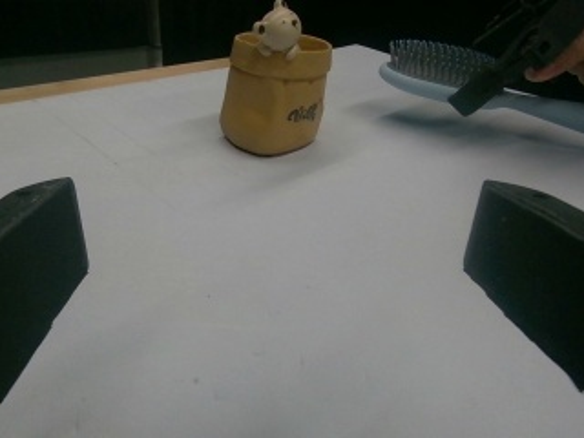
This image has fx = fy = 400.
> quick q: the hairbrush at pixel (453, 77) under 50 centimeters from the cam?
yes
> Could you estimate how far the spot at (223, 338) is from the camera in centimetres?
16.6 centimeters
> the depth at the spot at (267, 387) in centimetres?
15.1 centimeters
